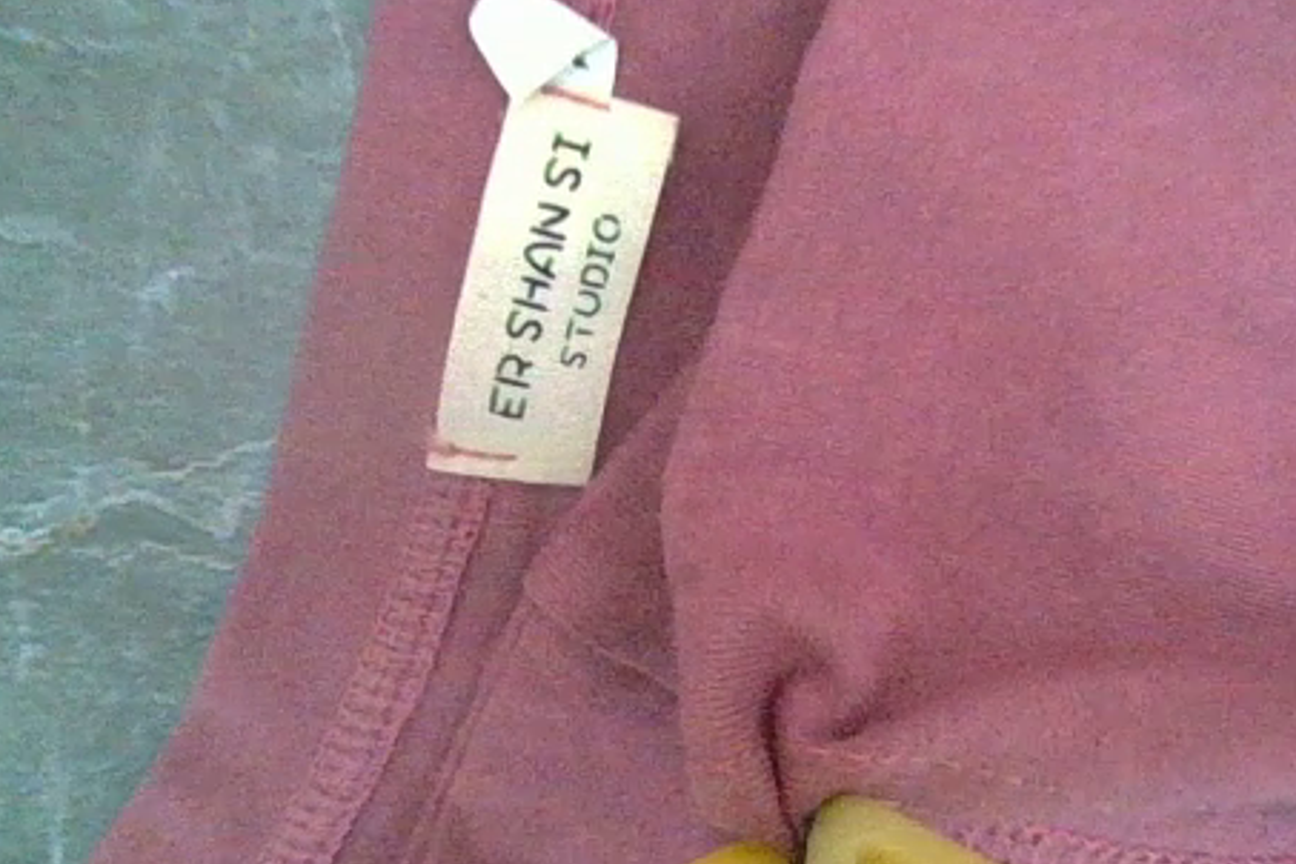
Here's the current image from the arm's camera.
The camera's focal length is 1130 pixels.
> In which direction, left or right, would the maroon cloth seen at column 1171, row 195 travel across the frame if it were taken away from the middle?
A: left B: right
B
> If the left and right halves of the photo were swapped, would the part of the maroon cloth seen at column 1171, row 195 end up in the right half?
A: yes B: no
B
